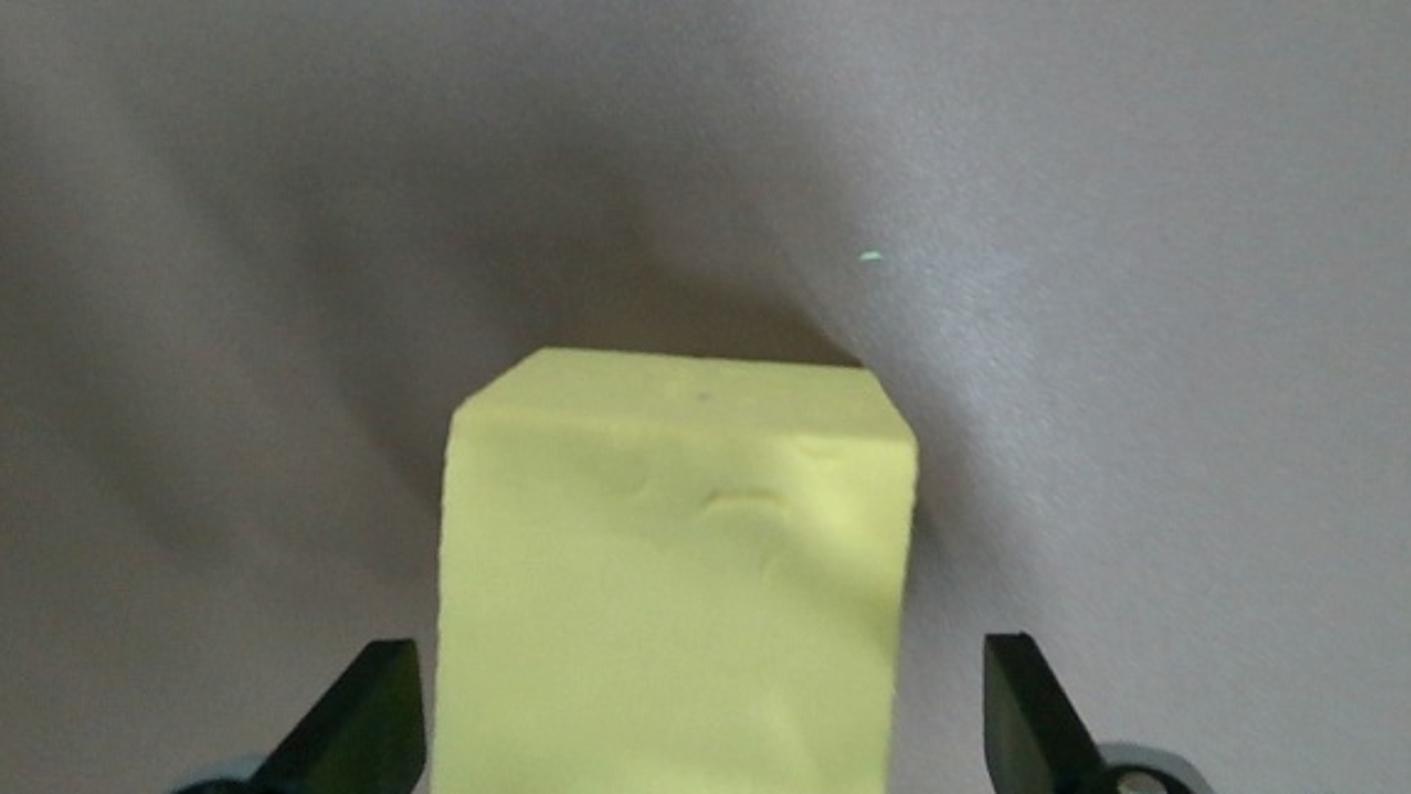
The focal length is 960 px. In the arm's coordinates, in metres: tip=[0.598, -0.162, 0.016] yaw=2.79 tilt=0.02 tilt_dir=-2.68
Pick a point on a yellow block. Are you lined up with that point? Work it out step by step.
Yellow block: pixel (672, 558)
Going straight down, the gripper lands at: (704, 649)
Error right in the image ~ -0.002 m
Error up in the image ~ 0.031 m
Image right, in the arm's axes = (cos(yaw), sin(yaw)) = (cos(2.79), sin(2.79)) = (-0.939, 0.344)
Image up, in the arm's axes = (-sin(yaw), cos(yaw)) = (-0.344, -0.939)
Move = error right * image right + error up * image up = -0.002 * (-0.939, 0.344) + 0.031 * (-0.344, -0.939) = (-0.009, -0.030) m
Goal = tip + move = (0.598, -0.162) + (-0.009, -0.030) = (0.589, -0.192) m
Length of the move = sqrt((-0.009)**2 + (-0.030)**2) = 0.031 m
Lined up (within 0.02 m)? 0.031 >= 0.02, so no
